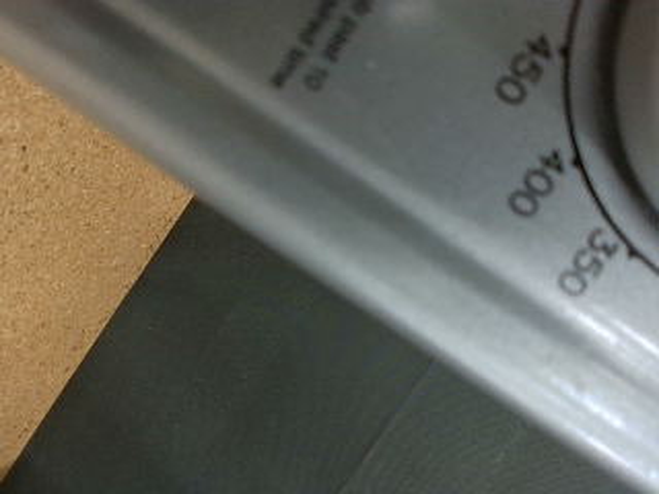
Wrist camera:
Out of pixel (110,357) and pixel (17,145), the one further from the camera is pixel (110,357).
Comparing pixel (143,447) with pixel (431,134), the object at greater depth is pixel (143,447).
Between pixel (519,278) and pixel (118,227), the one more in the foreground is pixel (519,278).
Seen from the camera, pixel (103,108) lies at a depth of 57 millimeters.
Between pixel (431,134) and pixel (519,278), the distance is 15 millimeters.
Measured point to point, pixel (17,145) and pixel (143,447) are 253 millimeters apart.
The Euclidean distance from pixel (110,357) to pixel (103,108) measures 408 millimeters.
